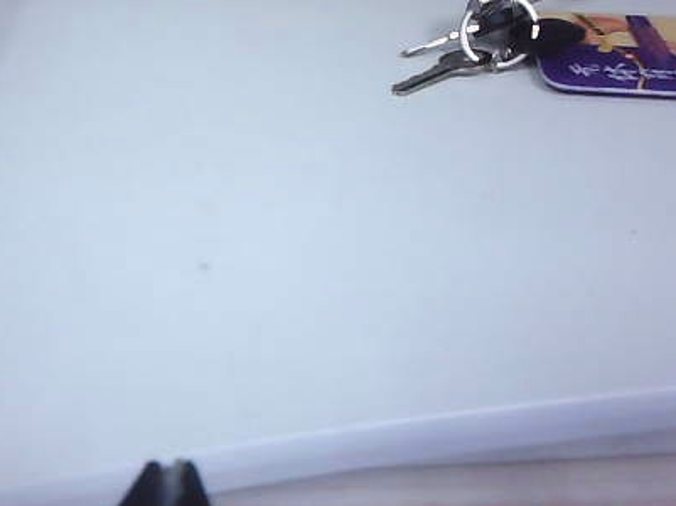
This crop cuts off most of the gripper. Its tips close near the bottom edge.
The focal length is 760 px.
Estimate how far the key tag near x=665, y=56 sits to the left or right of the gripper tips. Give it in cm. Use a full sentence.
The horizontal offset in the image from the tool tip to the key tag near x=665, y=56 is 18.4 centimeters right.
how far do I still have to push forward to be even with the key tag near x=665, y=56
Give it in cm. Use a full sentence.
The remaining forward travel before the fingers are even with the key tag near x=665, y=56 is 24.9 centimeters.
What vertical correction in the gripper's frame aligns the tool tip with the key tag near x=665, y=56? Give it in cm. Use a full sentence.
The up/down move of the end effector in its own frame that lines it up with the key tag near x=665, y=56 is 3.4 centimeters down.
